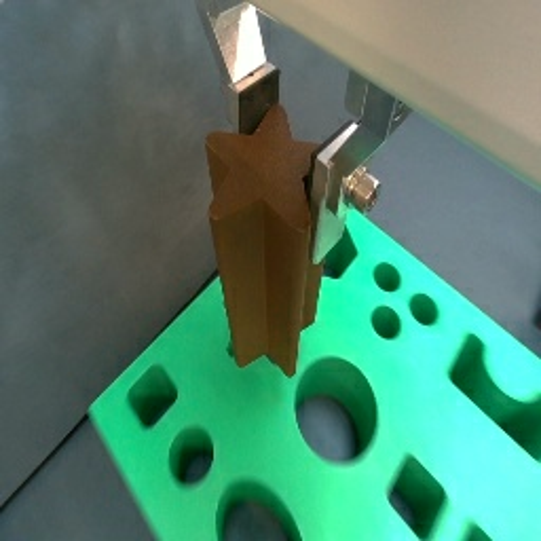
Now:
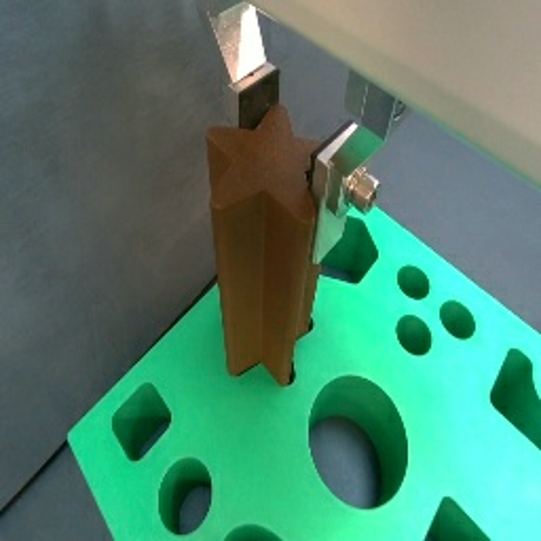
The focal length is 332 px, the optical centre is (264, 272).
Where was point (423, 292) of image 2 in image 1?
[395, 286]
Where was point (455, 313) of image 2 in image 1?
[422, 304]
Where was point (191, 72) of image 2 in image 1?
[191, 90]
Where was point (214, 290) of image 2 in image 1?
[216, 284]
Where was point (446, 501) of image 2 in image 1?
[407, 456]
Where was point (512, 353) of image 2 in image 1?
[468, 337]
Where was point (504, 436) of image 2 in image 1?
[457, 404]
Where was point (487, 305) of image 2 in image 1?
[449, 296]
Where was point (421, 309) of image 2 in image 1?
[393, 300]
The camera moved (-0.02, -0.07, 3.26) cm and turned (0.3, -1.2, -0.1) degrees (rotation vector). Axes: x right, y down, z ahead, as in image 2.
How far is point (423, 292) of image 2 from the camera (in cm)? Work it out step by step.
Match in image 1: (395, 286)
Lens distortion: small
Without the rotation = (395, 286) rotated by (-0.3, 1.2, 0.1) degrees = (403, 288)
Parallax in x = 403 - 423 = -20 px
Pixels from centre = 403 - 264 = 139 px
Depth = (focal length · move right - pixels from centre · move ahead) / parallax = (332 · (-0.02) - 139 · 3.26) / (-20) = (-6.64 - 453.14) / (-20) = -459.78 / (-20) = 23.0 cm
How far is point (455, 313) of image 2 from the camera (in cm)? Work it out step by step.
Match in image 1: (422, 304)
Lens distortion: small, but non-square pixels can throw off triangulation
Depth ≈ 22.0 cm
